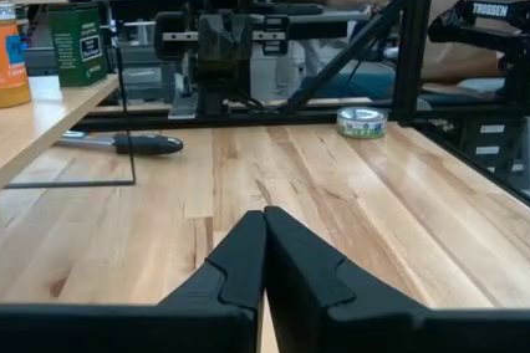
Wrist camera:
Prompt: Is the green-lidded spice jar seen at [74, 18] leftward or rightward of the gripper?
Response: Left

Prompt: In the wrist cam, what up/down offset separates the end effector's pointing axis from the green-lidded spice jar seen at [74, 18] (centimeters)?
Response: Up: 5.0 centimetres

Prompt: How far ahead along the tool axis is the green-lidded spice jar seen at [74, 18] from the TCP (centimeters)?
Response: 31.4 centimetres

